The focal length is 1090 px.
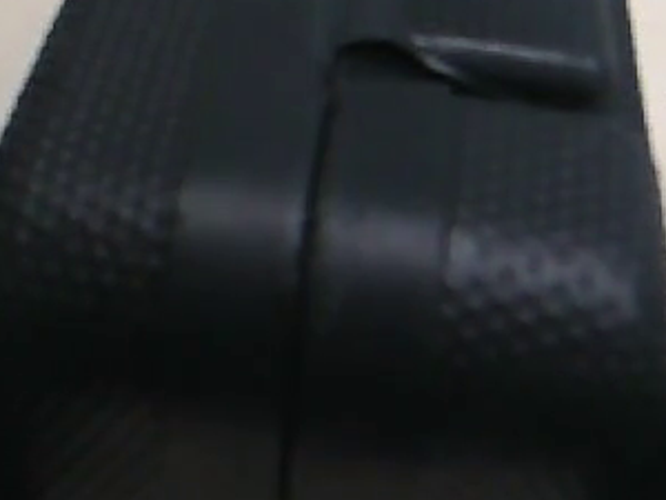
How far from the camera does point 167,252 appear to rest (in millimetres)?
74

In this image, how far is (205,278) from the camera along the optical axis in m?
0.07

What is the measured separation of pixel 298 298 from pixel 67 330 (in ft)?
0.05

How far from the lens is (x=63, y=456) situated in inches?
3.39

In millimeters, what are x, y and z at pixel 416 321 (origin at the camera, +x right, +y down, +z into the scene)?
(6, 5, 75)

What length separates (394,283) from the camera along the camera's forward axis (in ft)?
0.24

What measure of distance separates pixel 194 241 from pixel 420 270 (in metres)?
0.01

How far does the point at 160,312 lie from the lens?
0.07 m

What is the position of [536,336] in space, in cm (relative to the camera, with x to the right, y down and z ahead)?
(1.4, 0.6, 7.6)

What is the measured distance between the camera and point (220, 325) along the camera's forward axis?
0.247 feet

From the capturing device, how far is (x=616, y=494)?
89 mm

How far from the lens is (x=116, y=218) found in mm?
74

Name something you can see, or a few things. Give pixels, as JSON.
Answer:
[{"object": "case", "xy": [316, 123]}]
